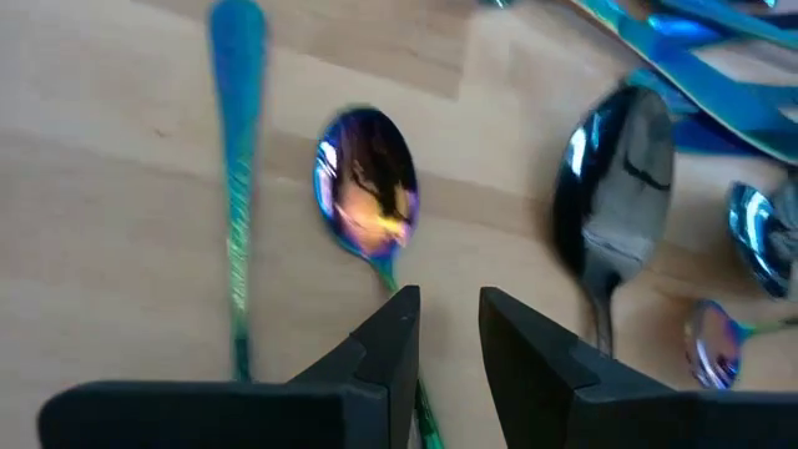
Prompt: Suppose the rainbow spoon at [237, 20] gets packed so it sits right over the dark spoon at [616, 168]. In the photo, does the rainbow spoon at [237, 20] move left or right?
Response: right

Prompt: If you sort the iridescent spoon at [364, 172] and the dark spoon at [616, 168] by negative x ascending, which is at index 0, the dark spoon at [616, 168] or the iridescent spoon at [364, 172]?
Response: the dark spoon

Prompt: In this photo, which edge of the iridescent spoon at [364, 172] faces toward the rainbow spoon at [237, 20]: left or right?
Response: left

